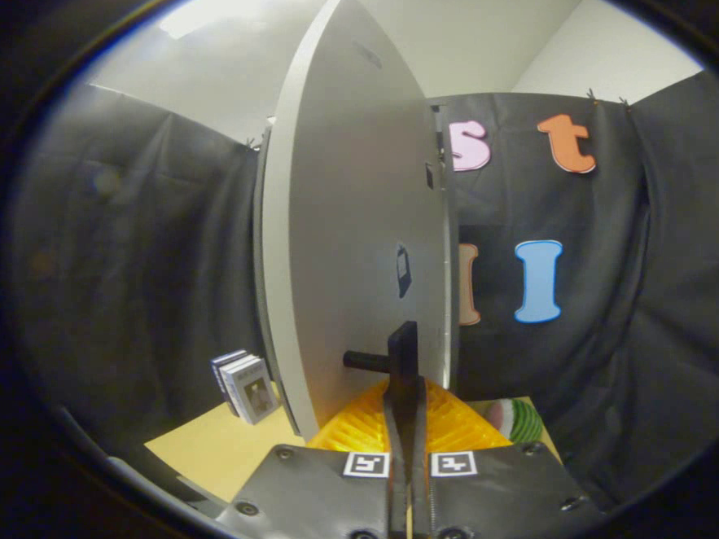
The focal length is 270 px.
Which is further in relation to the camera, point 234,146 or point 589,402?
point 234,146

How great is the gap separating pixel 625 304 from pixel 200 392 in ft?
5.292

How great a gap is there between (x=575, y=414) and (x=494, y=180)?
3.692 ft

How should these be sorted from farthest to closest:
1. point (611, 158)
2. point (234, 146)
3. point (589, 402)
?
point (234, 146) > point (589, 402) > point (611, 158)

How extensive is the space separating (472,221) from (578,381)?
813 millimetres

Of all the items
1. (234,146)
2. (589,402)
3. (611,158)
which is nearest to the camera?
(611,158)

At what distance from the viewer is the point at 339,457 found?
2.57 inches

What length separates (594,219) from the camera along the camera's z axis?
0.596 m

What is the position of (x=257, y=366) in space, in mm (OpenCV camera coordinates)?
(-344, 352, 773)

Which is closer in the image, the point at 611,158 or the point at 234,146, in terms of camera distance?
the point at 611,158

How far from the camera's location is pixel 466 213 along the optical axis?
817 millimetres

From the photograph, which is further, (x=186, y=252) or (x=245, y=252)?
(x=245, y=252)

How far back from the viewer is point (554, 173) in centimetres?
65.1

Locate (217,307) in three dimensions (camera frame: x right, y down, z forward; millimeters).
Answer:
(-608, 175, 1009)

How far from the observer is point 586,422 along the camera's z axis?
62.6 centimetres

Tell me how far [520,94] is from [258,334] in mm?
1649

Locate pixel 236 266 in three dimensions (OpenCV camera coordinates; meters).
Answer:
(-0.564, -0.016, 1.128)

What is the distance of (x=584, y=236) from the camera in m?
0.622

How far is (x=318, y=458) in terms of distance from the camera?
0.211ft

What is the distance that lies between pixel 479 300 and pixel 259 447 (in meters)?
0.906

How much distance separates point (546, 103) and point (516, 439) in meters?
1.290

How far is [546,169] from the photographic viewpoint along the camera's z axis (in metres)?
0.665

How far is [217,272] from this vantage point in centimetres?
103.2
